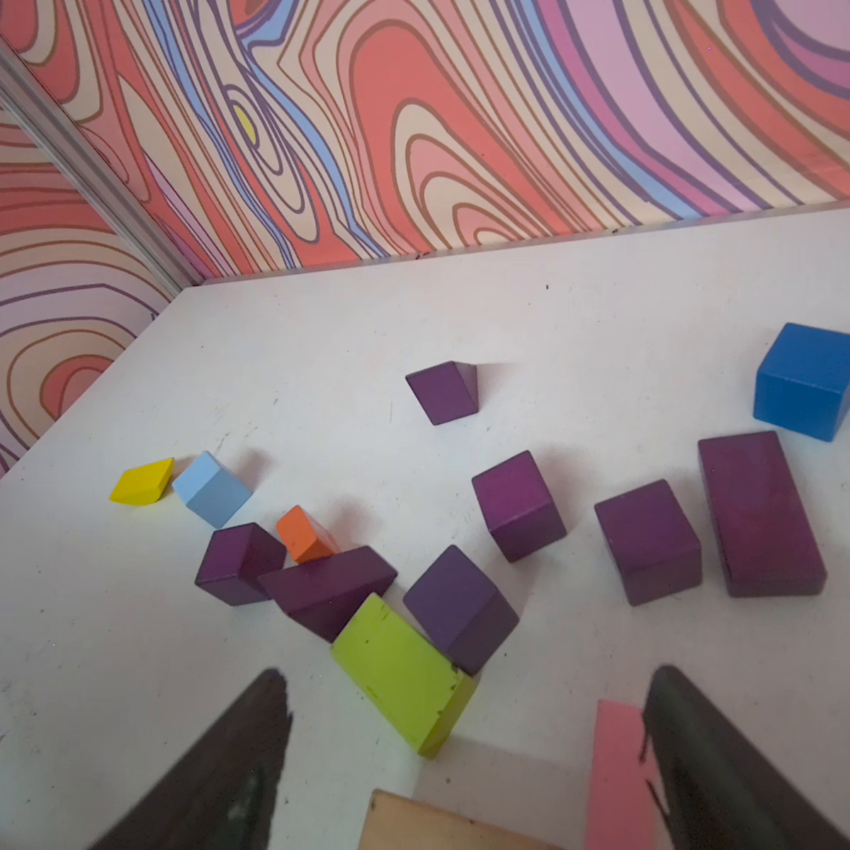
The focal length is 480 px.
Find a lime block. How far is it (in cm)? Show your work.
Position in the image: (404, 673)
Endpoints: (344, 629), (455, 725)
Size in the image = √((455 - 344)² + (725 - 629)²) = 147 px
Real size ≈ 6.2 cm
Depth = focal length × real size / size in the image = 480 × 6.2 / 147 = 20.2 cm
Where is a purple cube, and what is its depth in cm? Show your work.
Position in the image: (460, 606)
Endpoints: (422, 574), (498, 647)
Size in the image = √((498 - 422)² + (647 - 574)²) = 105 px
Real size ≈ 4.1 cm
Depth = focal length × real size / size in the image = 480 × 4.1 / 105 = 18.7 cm
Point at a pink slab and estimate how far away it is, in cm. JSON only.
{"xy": [618, 772], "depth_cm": 13.7}
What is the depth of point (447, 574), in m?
0.195
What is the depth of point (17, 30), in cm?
48.5
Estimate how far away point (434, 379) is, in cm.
27.1
